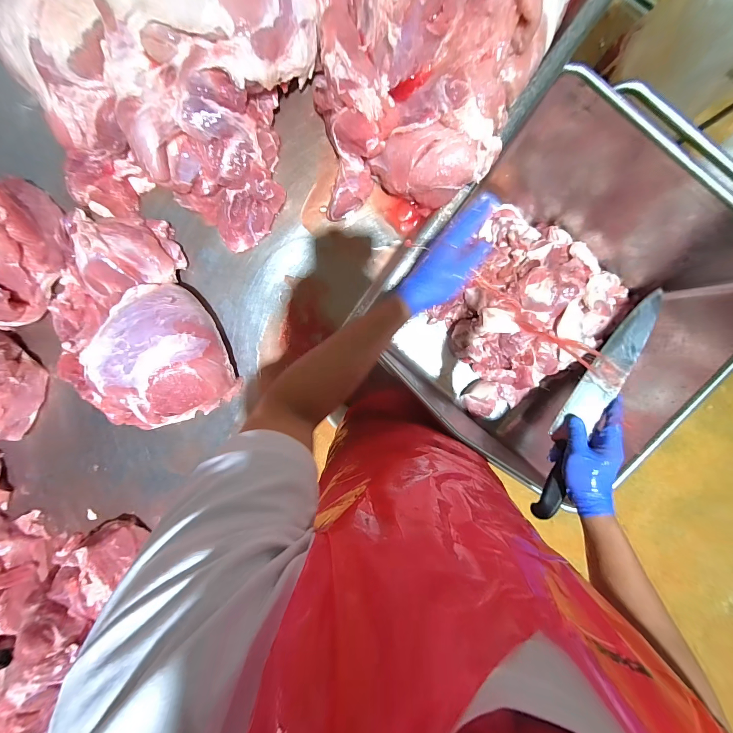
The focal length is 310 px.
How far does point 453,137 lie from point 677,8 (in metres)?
0.972

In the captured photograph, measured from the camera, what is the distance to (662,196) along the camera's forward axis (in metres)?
0.807

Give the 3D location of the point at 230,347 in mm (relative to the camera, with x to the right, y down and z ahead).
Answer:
(-240, -33, 556)

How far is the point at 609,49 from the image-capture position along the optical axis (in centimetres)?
111.7

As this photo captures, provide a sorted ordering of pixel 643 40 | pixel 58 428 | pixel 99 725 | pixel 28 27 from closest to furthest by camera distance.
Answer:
pixel 99 725 < pixel 28 27 < pixel 58 428 < pixel 643 40

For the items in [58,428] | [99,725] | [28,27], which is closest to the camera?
[99,725]

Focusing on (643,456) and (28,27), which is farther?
(643,456)

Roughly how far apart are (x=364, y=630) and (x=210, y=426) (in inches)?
20.43

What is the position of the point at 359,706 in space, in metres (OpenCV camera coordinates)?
(-0.003, 0.141, 0.130)

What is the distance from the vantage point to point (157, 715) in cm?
12.4

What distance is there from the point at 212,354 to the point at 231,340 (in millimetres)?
69

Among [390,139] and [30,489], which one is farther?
[30,489]

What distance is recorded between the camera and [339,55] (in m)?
0.395

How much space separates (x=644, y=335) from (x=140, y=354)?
0.705 meters

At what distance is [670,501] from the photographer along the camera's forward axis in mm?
1273

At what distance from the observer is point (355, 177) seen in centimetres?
47.6

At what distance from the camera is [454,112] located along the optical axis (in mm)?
405

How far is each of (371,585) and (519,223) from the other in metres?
1.146

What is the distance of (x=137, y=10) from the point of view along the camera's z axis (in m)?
0.378

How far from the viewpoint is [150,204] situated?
53.7cm

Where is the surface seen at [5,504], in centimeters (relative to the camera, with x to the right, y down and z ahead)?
(-70.7, 27.0, 61.5)

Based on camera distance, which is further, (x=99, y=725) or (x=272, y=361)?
(x=272, y=361)

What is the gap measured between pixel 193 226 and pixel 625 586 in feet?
2.625
